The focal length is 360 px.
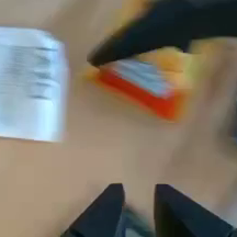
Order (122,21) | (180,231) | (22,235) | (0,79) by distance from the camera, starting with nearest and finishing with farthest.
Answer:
1. (180,231)
2. (22,235)
3. (0,79)
4. (122,21)

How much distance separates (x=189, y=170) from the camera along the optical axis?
207 millimetres

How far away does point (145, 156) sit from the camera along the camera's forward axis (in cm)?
20.5

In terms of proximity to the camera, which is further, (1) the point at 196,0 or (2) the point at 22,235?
(2) the point at 22,235

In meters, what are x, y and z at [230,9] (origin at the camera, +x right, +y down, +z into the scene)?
(0.044, -0.043, 0.145)

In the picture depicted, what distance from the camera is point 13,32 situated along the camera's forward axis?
21.4 cm

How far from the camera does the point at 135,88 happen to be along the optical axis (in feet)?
0.703

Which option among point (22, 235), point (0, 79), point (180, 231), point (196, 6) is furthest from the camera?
point (0, 79)

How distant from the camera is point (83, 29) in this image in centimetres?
22.4

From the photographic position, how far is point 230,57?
0.236 metres

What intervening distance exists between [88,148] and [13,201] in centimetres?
4.9

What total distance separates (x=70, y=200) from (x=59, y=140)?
1.32 inches

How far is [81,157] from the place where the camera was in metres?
0.198

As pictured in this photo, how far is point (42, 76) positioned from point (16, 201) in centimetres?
7.3

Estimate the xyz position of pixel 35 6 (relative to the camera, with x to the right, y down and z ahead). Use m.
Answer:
(-0.051, -0.069, 0.222)

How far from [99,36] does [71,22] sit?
19 mm

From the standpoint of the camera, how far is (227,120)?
221 millimetres

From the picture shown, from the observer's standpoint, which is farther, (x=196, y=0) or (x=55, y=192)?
(x=55, y=192)

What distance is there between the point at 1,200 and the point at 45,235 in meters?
0.029

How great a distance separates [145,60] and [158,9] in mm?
64

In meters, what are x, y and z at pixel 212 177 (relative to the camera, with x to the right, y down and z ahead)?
(0.055, 0.035, 0.208)

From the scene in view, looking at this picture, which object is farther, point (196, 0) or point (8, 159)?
point (8, 159)

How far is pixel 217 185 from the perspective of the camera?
0.678 ft
